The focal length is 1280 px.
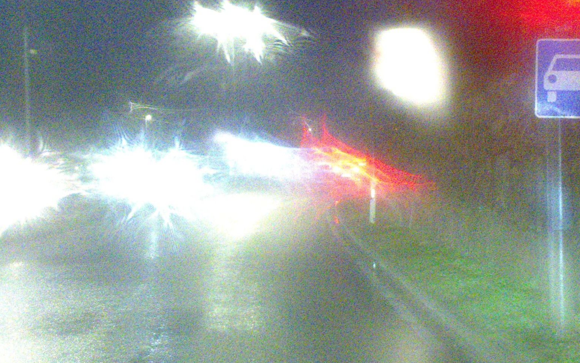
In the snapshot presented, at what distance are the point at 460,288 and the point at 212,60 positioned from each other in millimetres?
57007

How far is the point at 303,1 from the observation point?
24.5 m

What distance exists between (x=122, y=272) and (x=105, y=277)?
1045mm

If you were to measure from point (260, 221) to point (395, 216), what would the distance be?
42.0 meters

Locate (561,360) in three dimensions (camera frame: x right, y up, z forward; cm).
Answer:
(197, -129, 930)

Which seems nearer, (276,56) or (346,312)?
(346,312)

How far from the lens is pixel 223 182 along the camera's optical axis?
7070cm

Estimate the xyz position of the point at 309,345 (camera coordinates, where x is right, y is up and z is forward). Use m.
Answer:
(0.17, -1.38, 10.85)

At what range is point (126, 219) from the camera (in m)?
34.1

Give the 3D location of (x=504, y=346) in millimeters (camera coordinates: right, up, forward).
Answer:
(1668, -1274, 9972)

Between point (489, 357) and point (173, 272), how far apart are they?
28.8 ft

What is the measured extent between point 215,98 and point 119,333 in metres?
59.4

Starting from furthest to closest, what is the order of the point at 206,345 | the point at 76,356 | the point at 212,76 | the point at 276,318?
the point at 212,76 → the point at 276,318 → the point at 206,345 → the point at 76,356

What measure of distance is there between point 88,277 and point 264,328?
545cm

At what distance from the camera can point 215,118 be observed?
7058cm

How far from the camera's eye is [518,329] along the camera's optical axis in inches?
416

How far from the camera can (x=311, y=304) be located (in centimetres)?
1406

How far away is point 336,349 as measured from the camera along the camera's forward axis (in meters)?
10.8

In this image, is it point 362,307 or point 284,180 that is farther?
point 284,180

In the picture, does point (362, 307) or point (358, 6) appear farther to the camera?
point (358, 6)

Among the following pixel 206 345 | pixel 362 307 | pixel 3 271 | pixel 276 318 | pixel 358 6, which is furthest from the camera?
pixel 358 6

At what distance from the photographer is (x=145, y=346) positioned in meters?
10.7

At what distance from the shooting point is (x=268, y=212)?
7071 centimetres
